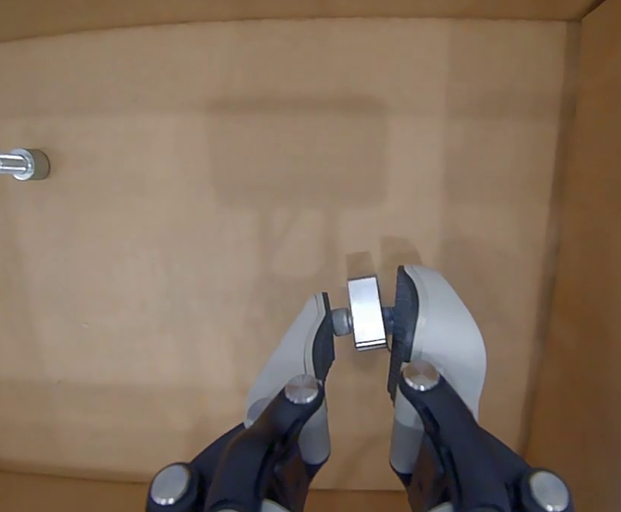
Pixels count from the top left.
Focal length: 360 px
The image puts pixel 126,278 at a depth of 16 centimetres.
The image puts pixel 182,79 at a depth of 14 centimetres.
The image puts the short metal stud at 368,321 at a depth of 12 centimetres.
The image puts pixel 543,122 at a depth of 13 centimetres.
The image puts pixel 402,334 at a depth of 11 centimetres.
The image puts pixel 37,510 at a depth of 16 centimetres.
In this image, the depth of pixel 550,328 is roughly 13 centimetres.
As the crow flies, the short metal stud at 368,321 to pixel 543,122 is 10 centimetres.
